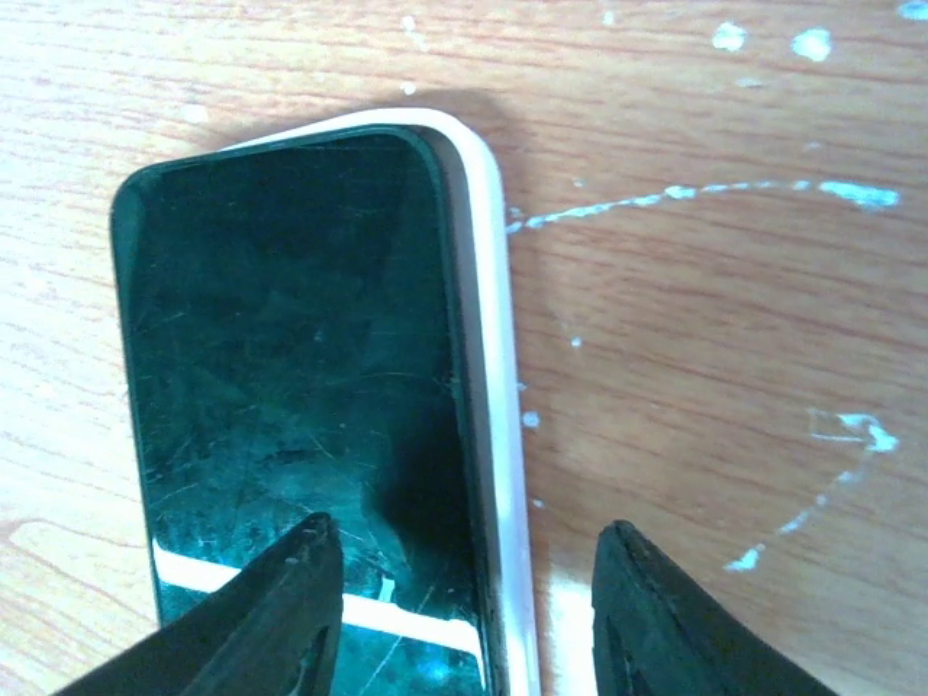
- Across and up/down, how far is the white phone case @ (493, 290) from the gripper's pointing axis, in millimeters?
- Go 4 mm right and 34 mm up.
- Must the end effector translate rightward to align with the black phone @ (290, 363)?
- No
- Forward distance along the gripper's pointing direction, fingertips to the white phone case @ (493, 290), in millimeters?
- The white phone case @ (493, 290): 26 mm.
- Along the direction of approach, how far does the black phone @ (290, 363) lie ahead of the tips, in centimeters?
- The black phone @ (290, 363): 2.5 cm.
